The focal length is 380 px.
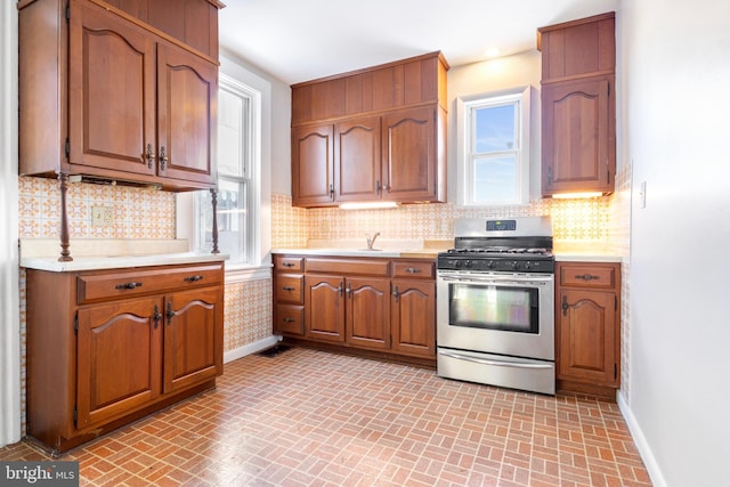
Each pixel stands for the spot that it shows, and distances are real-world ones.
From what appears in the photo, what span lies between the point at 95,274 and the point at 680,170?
260 cm

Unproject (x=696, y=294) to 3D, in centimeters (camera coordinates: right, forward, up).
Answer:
(110, 125, -17)

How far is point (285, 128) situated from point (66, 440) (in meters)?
3.08

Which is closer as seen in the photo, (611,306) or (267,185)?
(611,306)

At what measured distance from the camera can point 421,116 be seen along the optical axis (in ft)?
11.1

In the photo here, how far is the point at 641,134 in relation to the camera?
2.00 meters

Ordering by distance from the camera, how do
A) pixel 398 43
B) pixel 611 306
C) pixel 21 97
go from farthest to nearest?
pixel 398 43 → pixel 611 306 → pixel 21 97

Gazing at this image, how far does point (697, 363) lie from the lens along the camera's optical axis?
4.02 feet

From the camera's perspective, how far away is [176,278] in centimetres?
227

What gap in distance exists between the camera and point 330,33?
2975 millimetres

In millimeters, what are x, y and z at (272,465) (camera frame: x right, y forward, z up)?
(-430, 1746, -1029)

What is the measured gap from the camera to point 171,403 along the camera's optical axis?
7.73 feet

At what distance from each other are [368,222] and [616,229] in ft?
7.08

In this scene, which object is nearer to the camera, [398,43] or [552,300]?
[552,300]

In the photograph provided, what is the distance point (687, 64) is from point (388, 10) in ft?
6.32

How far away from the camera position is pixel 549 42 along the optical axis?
2.90 m

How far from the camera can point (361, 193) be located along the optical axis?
12.0 ft

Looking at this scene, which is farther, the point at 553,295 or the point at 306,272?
the point at 306,272

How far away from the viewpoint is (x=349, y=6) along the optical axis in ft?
8.59

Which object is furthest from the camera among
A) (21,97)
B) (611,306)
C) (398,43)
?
(398,43)

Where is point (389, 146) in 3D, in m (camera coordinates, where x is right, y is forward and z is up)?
(0.23, 3.53, 0.91)

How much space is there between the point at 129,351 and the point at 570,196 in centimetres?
323

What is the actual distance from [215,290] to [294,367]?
3.22 feet
